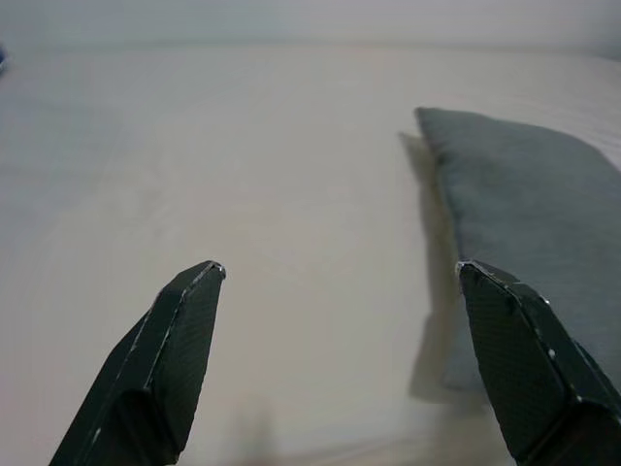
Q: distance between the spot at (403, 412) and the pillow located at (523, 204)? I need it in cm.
Approx. 23.3 centimetres.
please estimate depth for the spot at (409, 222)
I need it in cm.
Approx. 48.3 centimetres.
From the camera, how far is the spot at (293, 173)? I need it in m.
Approx. 0.536 metres.
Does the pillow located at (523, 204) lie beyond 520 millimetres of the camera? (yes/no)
No.
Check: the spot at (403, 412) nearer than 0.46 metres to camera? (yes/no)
Yes.
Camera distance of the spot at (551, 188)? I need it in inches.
Approx. 16.1 inches.
